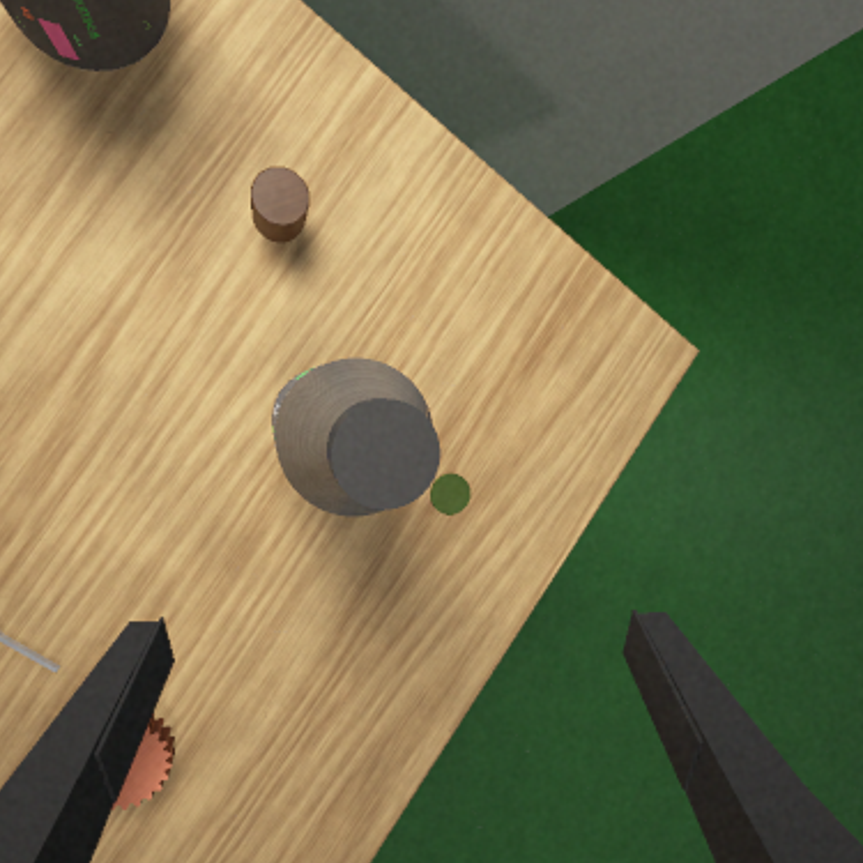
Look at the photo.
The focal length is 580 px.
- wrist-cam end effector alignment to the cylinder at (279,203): left 2.2 inches, up 1.7 inches
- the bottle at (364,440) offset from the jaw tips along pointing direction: 2.7 inches
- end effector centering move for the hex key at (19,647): left 7.5 inches, down 6.2 inches
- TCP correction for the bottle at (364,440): left 0.3 inches, up 0.0 inches
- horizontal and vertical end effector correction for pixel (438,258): right 1.0 inches, up 0.4 inches
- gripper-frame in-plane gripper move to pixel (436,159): right 0.9 inches, up 2.4 inches
